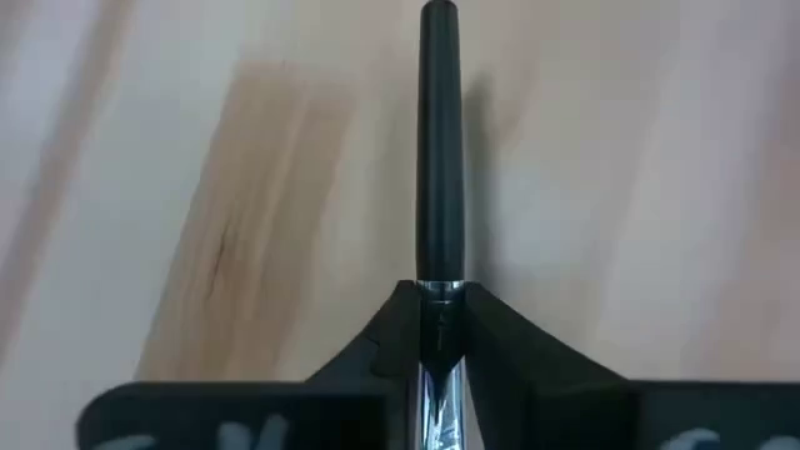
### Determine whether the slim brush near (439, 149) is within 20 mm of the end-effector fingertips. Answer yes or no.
no

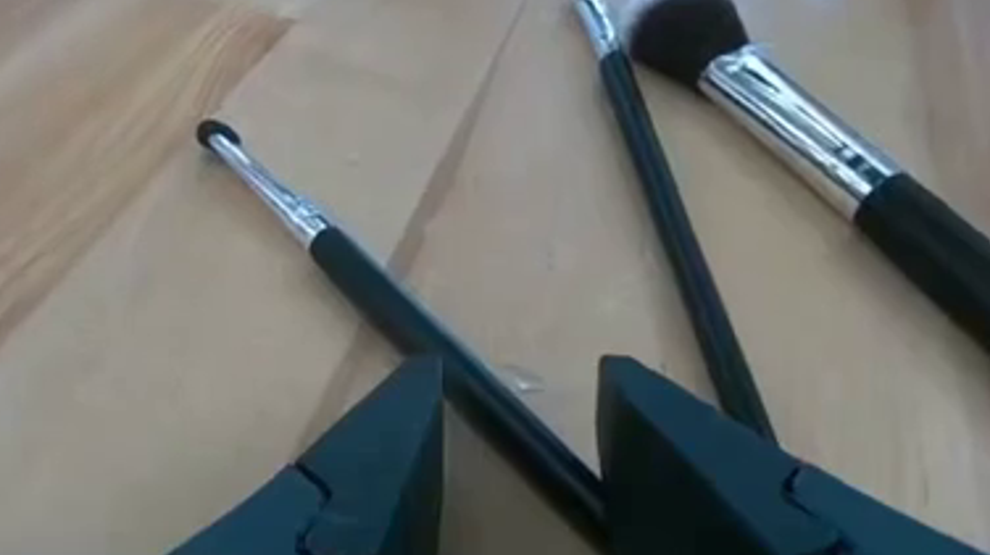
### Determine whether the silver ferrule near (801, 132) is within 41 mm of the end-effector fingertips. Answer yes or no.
no

